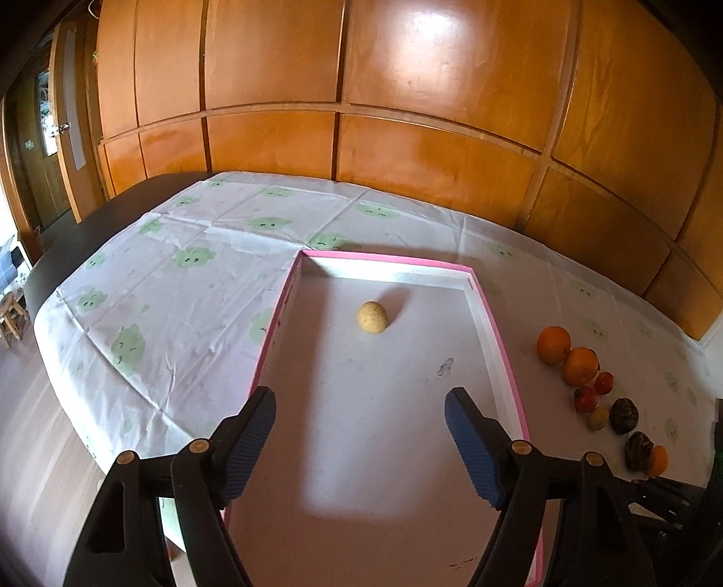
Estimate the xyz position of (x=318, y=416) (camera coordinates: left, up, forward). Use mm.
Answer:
(29, -72, 186)

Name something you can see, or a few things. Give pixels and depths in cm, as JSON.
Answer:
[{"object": "pink-walled tray", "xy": [493, 334], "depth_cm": 22.1}, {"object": "white tablecloth", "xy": [181, 280], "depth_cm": 28.0}, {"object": "wooden panelled wall", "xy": [407, 90], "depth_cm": 35.4}]

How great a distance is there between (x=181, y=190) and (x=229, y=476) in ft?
2.104

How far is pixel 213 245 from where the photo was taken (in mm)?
330

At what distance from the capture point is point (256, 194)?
1.451ft

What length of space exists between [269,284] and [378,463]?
0.206 meters

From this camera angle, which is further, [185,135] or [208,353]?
[185,135]

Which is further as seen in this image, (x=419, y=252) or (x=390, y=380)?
(x=419, y=252)

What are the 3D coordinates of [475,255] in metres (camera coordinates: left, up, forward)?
(-0.162, 0.083, 0.360)

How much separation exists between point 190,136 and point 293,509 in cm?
83.1

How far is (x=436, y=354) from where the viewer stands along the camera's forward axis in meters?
0.234

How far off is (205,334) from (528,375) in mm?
309

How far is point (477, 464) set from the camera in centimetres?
7.4

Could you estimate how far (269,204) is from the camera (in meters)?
0.413

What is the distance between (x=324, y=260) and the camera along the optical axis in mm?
281

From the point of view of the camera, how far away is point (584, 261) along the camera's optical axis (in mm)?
423

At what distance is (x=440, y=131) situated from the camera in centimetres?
38.8

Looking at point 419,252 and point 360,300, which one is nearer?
point 360,300
